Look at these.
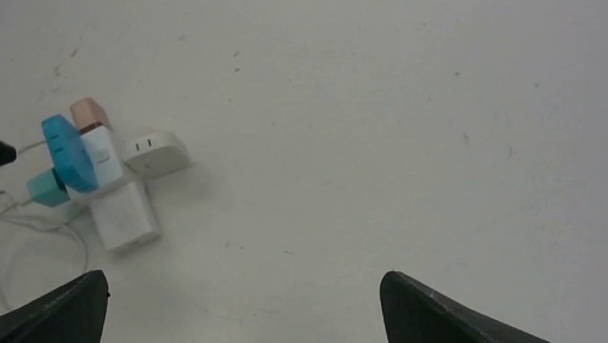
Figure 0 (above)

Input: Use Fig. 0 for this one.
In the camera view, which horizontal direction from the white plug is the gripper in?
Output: right
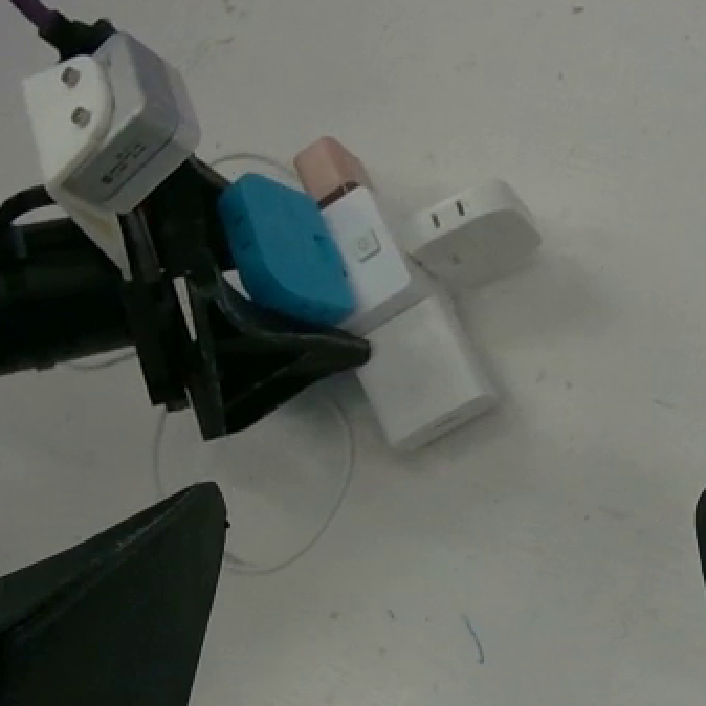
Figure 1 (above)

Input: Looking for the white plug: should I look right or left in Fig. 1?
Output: right
